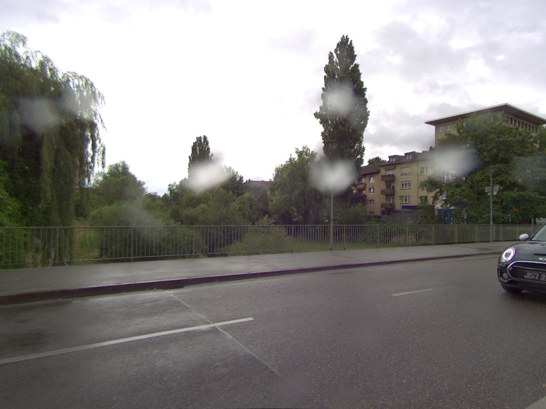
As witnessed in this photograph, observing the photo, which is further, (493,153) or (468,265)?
(493,153)

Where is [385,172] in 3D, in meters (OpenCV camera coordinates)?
(24.16, -6.49, 72.24)

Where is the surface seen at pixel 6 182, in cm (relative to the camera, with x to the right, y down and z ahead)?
(-925, -72, 1168)

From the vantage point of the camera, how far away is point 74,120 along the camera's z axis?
14319mm

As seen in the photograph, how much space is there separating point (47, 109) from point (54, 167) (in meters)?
2.14

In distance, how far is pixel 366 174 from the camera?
7934cm

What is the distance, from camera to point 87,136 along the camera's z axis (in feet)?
47.5

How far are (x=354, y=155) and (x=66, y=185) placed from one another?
179 ft

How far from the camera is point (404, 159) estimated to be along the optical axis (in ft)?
228

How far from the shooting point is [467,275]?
26.6 feet

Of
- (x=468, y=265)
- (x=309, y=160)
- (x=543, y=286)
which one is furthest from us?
(x=309, y=160)

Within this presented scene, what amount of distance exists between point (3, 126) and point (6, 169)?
2.08 meters

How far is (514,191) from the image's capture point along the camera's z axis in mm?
35401

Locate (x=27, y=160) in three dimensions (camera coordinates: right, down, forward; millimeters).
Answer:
(-9349, -1610, 12803)

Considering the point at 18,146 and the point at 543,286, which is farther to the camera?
the point at 18,146

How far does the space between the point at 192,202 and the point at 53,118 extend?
194 feet

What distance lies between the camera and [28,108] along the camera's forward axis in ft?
39.6

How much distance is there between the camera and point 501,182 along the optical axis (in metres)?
43.3

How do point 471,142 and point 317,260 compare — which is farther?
point 471,142

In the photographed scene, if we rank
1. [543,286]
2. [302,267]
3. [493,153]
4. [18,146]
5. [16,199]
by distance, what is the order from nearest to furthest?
[543,286] < [302,267] < [16,199] < [18,146] < [493,153]

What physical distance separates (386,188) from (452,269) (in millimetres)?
65770

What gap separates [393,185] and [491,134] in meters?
32.9

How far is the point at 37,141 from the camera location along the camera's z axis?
1351 cm
